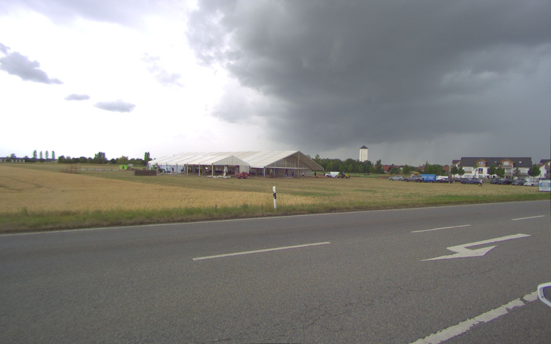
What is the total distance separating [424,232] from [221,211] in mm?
6403

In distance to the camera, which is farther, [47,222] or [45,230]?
[47,222]

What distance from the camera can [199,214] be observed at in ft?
30.7

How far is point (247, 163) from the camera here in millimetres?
74603

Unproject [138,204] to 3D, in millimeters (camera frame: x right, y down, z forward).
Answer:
(-6110, 1302, 12434)

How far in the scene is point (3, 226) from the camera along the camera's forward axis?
6.94 metres

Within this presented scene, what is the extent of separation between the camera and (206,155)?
241ft

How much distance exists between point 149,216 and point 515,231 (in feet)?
34.7

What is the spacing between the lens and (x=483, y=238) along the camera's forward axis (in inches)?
272

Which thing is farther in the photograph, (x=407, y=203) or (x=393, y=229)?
(x=407, y=203)

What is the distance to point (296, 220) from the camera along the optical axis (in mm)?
8952

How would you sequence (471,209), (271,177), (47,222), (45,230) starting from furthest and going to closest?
(271,177) > (471,209) > (47,222) > (45,230)

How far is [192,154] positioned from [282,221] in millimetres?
73645

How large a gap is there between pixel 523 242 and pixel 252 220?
687cm

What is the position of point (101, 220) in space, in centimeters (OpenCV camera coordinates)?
(-497, 125, 796)

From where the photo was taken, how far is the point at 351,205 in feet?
42.4

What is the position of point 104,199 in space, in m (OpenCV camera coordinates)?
(-8.38, 1.16, 13.65)

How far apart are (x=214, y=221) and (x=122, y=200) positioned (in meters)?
7.35

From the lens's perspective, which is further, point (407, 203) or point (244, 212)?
point (407, 203)

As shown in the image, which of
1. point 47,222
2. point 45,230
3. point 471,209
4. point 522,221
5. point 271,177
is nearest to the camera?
point 45,230

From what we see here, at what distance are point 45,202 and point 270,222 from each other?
9803 mm

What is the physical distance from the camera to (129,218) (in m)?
8.32

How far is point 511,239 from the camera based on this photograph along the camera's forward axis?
6.88 m
